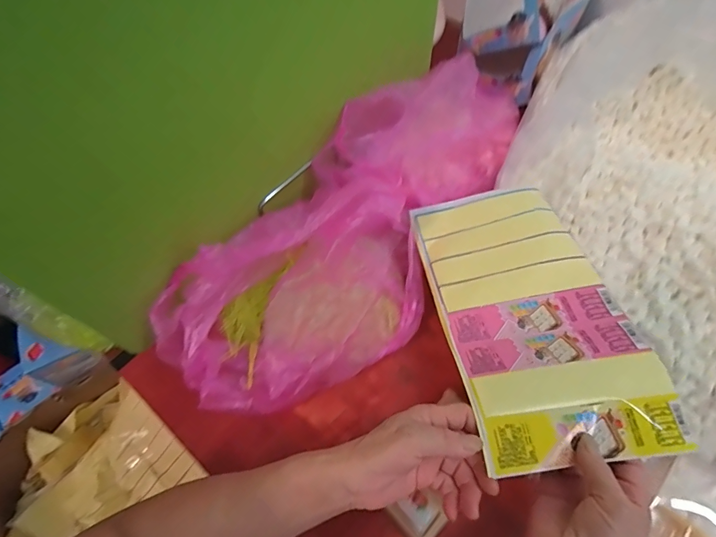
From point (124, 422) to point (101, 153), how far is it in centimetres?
84.4

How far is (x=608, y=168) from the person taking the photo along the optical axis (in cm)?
50.6

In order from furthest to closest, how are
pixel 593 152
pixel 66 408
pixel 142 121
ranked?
pixel 66 408
pixel 593 152
pixel 142 121

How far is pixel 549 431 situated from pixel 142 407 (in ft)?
3.04

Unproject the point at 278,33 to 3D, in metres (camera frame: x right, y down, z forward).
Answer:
(-0.093, -0.275, 0.444)

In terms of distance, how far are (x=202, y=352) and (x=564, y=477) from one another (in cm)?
35.5

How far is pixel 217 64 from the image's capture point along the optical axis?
37.5 centimetres

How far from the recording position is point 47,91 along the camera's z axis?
0.20 m

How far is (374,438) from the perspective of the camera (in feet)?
1.00

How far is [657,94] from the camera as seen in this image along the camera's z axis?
59.6 centimetres

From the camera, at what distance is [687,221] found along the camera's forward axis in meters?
0.47

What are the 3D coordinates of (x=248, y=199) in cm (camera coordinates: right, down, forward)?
(-16.5, -10.5, 57.7)

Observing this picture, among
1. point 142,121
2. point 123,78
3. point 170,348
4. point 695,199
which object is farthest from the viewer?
point 695,199

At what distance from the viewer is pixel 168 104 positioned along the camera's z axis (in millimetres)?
340

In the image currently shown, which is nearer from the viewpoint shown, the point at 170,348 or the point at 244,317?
the point at 170,348

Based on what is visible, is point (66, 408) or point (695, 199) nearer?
point (695, 199)

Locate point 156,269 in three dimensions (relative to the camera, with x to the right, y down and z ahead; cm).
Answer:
(-27.3, 0.1, 51.8)

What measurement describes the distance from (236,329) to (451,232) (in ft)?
0.99

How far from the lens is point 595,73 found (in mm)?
532

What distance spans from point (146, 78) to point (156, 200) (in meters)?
0.17

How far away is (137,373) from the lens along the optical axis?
0.47 metres

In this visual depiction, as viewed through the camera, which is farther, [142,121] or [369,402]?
[369,402]

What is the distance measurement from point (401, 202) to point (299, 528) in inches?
12.96
